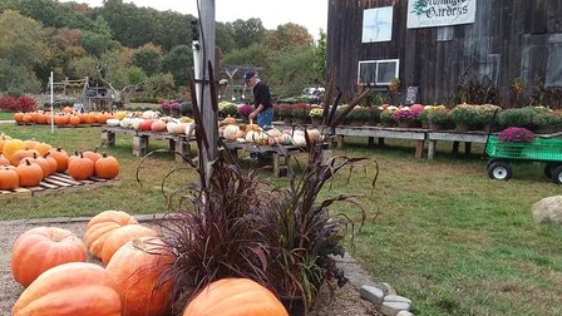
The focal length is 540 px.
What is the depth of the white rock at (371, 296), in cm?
306.6
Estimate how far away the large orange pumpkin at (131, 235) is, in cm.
330.9
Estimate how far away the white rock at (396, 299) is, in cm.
299.2
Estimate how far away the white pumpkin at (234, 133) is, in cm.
868.0
